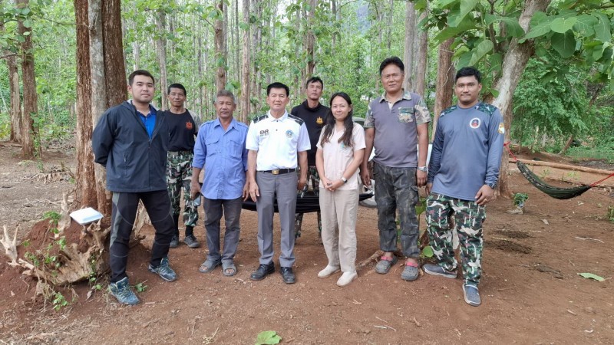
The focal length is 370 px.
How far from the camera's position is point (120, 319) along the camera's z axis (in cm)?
260

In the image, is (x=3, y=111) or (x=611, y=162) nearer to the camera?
(x=611, y=162)

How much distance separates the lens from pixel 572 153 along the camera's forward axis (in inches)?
592

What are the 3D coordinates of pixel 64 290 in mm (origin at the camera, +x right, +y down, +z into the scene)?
(-1857, 907, 2795)

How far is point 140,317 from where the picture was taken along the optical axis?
262cm

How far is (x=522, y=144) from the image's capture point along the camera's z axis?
45.1 ft

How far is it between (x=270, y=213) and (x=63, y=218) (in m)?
1.72

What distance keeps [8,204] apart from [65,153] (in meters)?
6.67

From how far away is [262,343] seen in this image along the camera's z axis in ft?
7.63

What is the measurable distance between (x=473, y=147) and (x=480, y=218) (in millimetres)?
550

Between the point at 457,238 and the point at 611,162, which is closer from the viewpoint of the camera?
the point at 457,238

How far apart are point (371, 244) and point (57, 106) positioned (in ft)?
82.1

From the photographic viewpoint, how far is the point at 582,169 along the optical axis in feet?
30.8

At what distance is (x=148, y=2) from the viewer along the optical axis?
635 centimetres

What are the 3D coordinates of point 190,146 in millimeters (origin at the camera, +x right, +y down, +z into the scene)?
(-1243, -283, 3906)

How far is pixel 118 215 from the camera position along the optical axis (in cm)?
275

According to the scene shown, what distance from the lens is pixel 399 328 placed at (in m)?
2.51

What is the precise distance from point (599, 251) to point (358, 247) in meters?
2.98

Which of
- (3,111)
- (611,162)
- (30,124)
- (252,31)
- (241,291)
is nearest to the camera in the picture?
(241,291)

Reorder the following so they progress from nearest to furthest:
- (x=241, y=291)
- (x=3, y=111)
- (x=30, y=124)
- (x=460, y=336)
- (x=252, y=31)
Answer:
(x=460, y=336)
(x=241, y=291)
(x=30, y=124)
(x=252, y=31)
(x=3, y=111)

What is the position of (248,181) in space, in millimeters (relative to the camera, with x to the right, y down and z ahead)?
(-518, 78, 3223)

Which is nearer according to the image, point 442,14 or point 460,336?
point 460,336

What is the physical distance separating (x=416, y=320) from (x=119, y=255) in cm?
226
